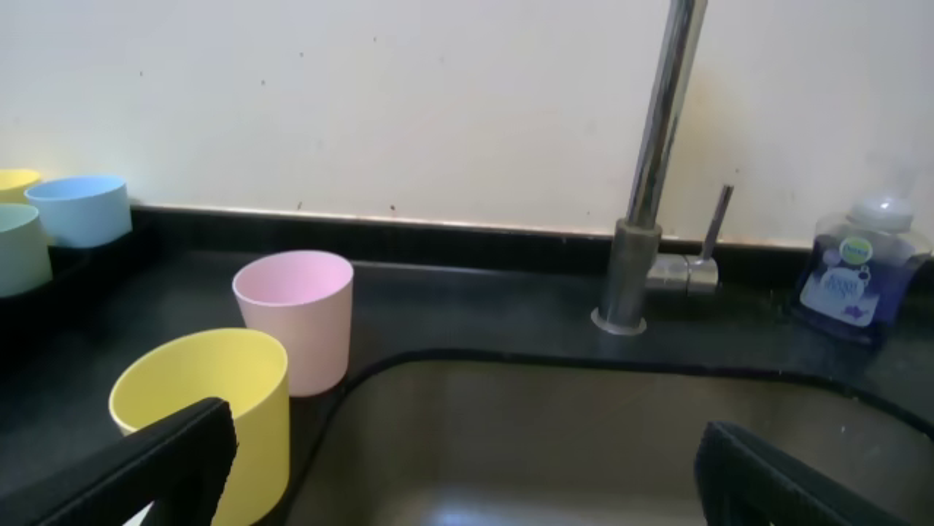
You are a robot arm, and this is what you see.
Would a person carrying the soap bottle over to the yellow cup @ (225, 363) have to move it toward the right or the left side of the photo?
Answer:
left
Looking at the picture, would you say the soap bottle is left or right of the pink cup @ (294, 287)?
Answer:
right
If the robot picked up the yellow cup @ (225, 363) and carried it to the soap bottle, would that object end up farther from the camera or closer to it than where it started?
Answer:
farther
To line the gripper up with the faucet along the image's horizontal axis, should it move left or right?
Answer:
right
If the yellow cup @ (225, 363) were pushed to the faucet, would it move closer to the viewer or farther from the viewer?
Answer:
farther
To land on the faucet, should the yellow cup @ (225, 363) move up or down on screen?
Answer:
up
